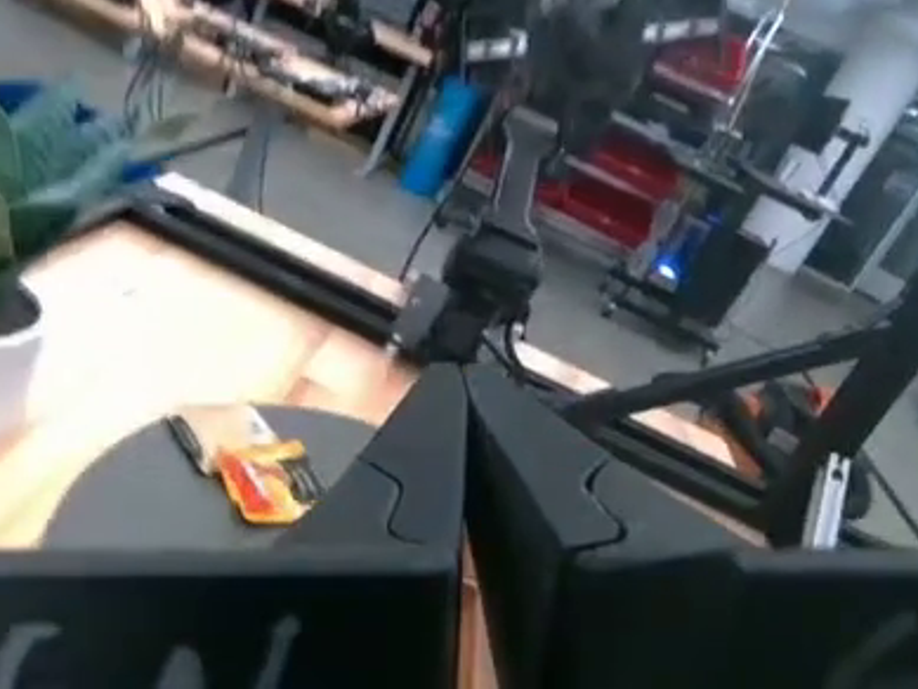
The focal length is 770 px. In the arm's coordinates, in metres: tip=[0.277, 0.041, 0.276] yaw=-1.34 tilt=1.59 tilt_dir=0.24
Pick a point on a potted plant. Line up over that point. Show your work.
Potted plant: at (5, 171)
Spot straight below the gripper: below the picture
Error right in the picture ~ -0.177 m
Error up in the picture ~ 0.284 m
Picture right, in the arm's axes = (cos(yaw), sin(yaw)) = (cos(-1.34), sin(-1.34)) = (0.229, -0.973)
Picture up, in the arm's axes = (-sin(yaw), cos(yaw)) = (0.973, 0.229)
Move = error right * picture right + error up * picture up = -0.177 * (0.229, -0.973) + 0.284 * (0.973, 0.229) = (0.236, 0.237) m
New position = tip + move = (0.277, 0.041) + (0.236, 0.237) = (0.513, 0.278) m
Length of the move = sqrt(0.236**2 + 0.237**2) = 0.334 m
Lined up already (within 0.02 m)? 0.334 >= 0.02, so no
